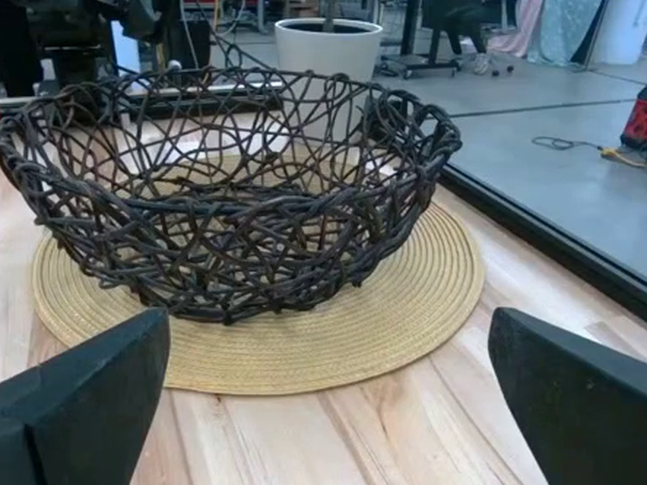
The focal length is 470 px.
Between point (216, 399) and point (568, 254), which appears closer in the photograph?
point (216, 399)

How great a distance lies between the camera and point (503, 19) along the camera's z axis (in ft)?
15.359

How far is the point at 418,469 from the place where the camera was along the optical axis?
0.229 m

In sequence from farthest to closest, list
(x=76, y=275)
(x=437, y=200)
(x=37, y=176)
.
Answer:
(x=437, y=200) > (x=76, y=275) > (x=37, y=176)

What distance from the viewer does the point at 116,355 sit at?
7.7cm

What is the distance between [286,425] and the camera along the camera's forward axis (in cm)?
24.2

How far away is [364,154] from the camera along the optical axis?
1.454 feet

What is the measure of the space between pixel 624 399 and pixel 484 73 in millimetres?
5256

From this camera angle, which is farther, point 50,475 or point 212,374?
point 212,374

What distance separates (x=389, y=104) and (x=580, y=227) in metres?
2.327

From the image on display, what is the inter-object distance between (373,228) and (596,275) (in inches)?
8.49

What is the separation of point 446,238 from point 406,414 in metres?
0.202

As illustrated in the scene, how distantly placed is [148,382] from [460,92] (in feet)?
14.648

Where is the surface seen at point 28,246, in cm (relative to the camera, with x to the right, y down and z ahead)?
(-22.5, 0.3, 34.5)

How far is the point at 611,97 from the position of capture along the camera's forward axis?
4450mm

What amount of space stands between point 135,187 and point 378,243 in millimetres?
267

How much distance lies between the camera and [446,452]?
0.240 metres

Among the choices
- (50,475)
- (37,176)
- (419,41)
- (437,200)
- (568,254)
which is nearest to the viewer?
(50,475)

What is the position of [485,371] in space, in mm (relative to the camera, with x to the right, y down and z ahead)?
(97, 78, 292)

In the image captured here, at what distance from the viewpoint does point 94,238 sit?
0.819 ft

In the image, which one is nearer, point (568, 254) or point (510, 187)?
point (568, 254)

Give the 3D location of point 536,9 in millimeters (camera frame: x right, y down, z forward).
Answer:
(2013, -2209, 4658)

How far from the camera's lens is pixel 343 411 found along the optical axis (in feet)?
0.833
